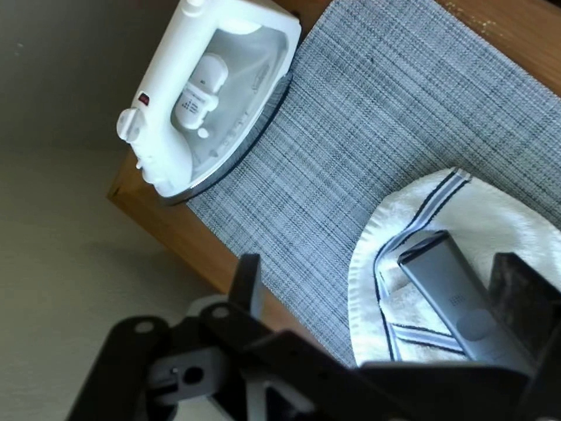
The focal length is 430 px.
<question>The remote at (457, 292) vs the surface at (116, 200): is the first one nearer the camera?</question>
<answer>yes</answer>
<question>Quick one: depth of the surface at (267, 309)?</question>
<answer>49 cm</answer>
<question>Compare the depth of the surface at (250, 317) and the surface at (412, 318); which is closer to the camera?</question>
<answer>the surface at (250, 317)</answer>
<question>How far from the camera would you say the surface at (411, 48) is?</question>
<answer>41 cm</answer>
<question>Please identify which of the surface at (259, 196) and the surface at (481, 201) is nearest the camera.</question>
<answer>the surface at (481, 201)</answer>
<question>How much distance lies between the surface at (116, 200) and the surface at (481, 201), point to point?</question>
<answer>44 cm</answer>
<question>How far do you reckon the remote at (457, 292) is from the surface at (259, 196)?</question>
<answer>23 cm</answer>
